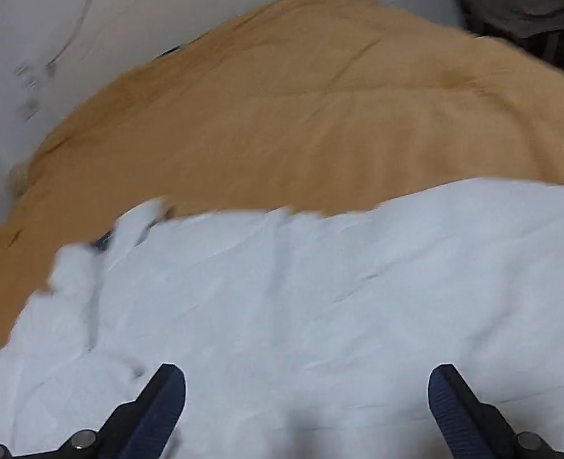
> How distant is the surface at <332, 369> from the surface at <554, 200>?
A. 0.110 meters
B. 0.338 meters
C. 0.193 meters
C.
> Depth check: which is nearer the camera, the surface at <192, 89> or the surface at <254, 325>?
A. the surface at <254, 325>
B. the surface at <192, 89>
A.
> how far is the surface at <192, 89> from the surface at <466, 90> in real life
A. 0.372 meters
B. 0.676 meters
B.
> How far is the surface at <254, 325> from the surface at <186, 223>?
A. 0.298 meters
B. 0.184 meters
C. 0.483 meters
B.
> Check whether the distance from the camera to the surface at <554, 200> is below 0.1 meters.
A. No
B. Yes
A.
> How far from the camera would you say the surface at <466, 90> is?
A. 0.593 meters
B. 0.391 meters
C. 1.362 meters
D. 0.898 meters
B.
